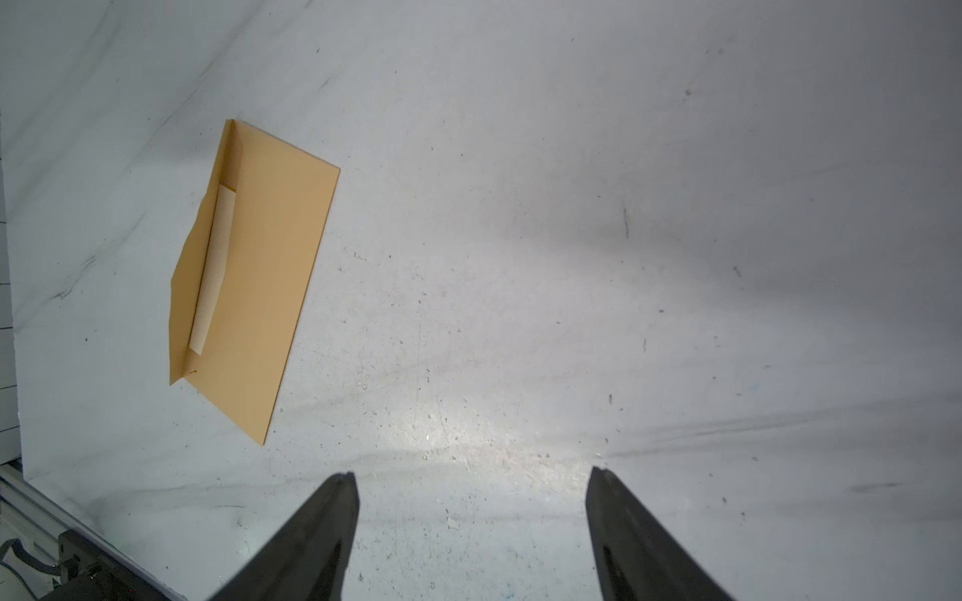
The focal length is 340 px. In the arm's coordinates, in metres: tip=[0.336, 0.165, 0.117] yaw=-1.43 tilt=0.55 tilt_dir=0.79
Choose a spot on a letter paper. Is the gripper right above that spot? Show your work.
Letter paper: at (213, 271)
Spot straight below the gripper: (535, 390)
Offset right in the image: about -0.267 m
Offset up in the image: about 0.065 m
Image right, in the arm's axes = (cos(yaw), sin(yaw)) = (cos(-1.43), sin(-1.43)) = (0.140, -0.990)
Image up, in the arm's axes = (-sin(yaw), cos(yaw)) = (0.990, 0.140)
Move = offset right * image right + offset up * image up = -0.267 * (0.140, -0.990) + 0.065 * (0.990, 0.140) = (0.027, 0.273) m
Target = tip + move = (0.336, 0.165) + (0.027, 0.273) = (0.363, 0.438) m
Distance to move = sqrt(0.027^2 + 0.273^2) = 0.274 m
Lined up (within 0.02 m)? 0.274 >= 0.02, so no
